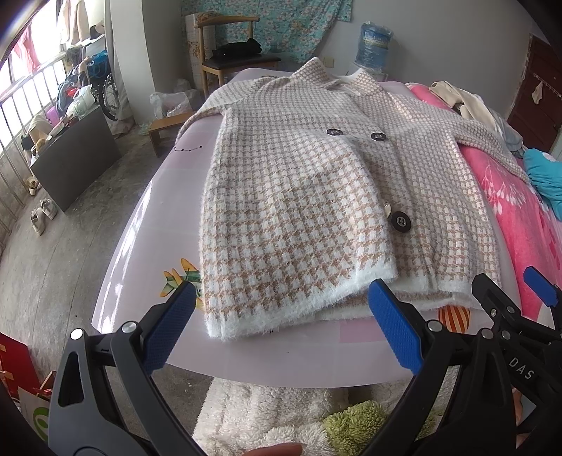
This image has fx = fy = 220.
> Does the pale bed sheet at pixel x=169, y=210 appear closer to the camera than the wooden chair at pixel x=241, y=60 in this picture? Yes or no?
yes
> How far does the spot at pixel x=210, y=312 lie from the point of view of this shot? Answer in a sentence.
It's roughly 0.16 metres from the lens.
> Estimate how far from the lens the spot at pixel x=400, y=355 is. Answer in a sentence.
The depth is 0.07 metres.
